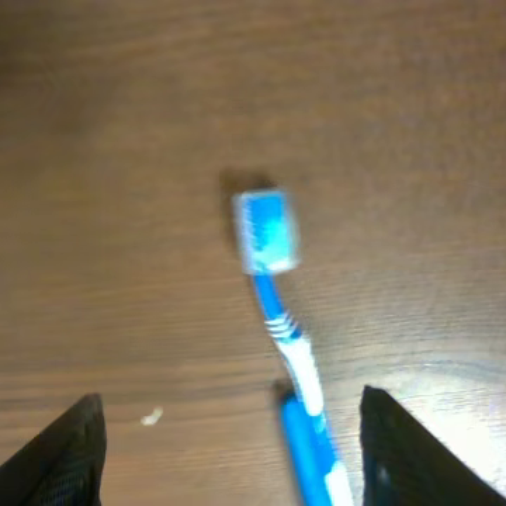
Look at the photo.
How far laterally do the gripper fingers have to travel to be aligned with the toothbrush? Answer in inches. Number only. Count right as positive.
0.9
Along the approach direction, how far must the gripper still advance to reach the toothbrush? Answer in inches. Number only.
4.6
